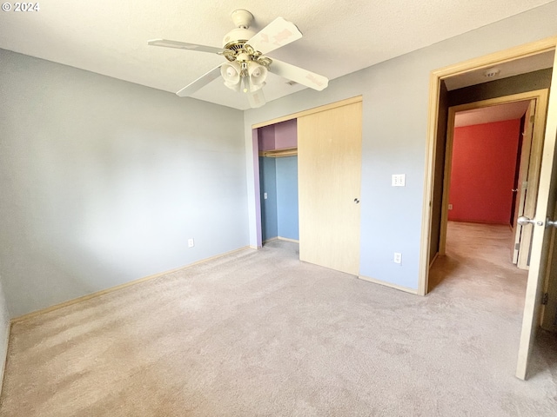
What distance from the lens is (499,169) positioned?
5168 millimetres

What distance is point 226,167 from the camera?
359cm

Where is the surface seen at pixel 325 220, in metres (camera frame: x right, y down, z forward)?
(0.63, 0.16, 3.07)

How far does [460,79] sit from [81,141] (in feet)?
13.4

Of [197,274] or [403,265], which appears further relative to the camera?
[197,274]

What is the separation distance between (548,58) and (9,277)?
16.9 feet

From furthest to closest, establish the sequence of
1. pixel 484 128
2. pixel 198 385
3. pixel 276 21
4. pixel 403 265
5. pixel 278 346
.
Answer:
pixel 484 128
pixel 403 265
pixel 278 346
pixel 198 385
pixel 276 21

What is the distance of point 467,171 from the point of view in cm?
557

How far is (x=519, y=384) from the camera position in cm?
129

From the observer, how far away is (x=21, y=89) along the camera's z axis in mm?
1956

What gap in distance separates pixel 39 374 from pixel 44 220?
4.37 feet

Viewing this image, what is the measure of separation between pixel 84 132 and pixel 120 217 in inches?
36.6

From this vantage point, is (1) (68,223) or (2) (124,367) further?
(1) (68,223)

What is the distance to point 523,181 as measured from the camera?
2896 mm

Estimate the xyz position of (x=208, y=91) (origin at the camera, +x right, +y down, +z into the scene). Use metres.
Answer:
(-0.89, -1.48, 2.88)

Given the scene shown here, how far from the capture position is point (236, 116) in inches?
145

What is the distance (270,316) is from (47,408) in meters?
1.42

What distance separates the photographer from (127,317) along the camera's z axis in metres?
2.06

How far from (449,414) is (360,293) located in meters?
1.26

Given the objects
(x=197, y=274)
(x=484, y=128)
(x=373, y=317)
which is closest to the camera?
(x=373, y=317)

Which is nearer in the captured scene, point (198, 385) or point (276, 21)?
point (276, 21)

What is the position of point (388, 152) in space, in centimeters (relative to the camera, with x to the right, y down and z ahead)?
(114, -58, 235)

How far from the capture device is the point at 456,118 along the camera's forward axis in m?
4.82
